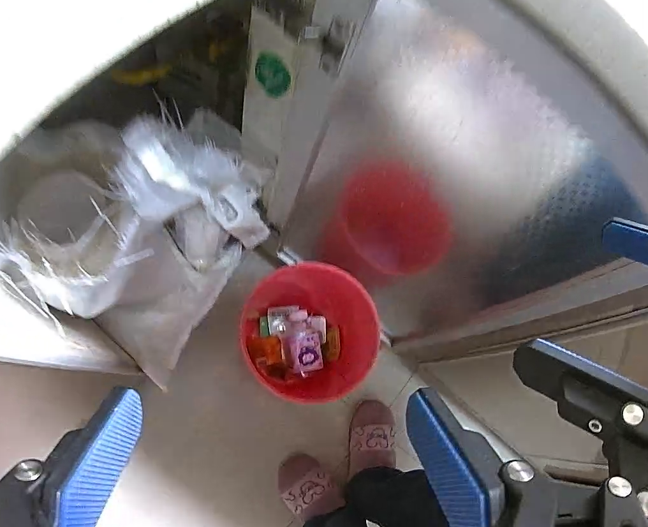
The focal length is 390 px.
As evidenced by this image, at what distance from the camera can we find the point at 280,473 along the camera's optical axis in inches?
26.03

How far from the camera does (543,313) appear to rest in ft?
1.300

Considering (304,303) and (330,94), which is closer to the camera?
(330,94)

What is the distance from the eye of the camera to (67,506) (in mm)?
54

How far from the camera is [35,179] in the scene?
0.243m

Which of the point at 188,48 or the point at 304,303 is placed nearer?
the point at 188,48

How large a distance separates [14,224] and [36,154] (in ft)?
0.215

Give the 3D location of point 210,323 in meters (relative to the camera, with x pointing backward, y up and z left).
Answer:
(-0.722, -0.115, 0.218)

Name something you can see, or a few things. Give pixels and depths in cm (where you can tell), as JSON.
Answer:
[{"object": "white woven sack", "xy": [150, 238]}, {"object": "red waste bin", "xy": [358, 302], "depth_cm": 62.0}, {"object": "shiny metal cabinet door", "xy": [456, 143], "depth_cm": 31.5}]

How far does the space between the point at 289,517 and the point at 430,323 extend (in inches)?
18.32

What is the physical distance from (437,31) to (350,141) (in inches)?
6.98

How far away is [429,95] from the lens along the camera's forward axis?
292 millimetres

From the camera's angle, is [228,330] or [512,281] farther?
[228,330]

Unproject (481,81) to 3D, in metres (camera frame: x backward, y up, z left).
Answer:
(-0.248, 0.133, -0.119)

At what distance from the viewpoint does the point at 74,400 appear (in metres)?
0.574

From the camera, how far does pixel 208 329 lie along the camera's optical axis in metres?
0.717

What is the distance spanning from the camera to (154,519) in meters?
0.576

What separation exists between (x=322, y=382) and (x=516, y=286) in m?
0.362
